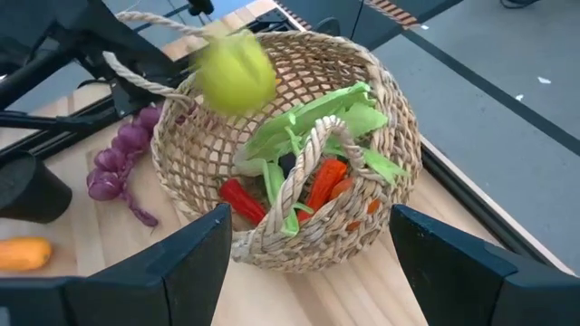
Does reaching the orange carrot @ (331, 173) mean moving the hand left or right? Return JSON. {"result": "right"}
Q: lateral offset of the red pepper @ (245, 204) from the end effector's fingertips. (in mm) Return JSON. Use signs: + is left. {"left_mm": 75}
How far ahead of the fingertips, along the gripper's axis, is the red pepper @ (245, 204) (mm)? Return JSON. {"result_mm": 310}
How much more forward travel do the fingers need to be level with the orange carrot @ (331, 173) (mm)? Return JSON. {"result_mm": 265}
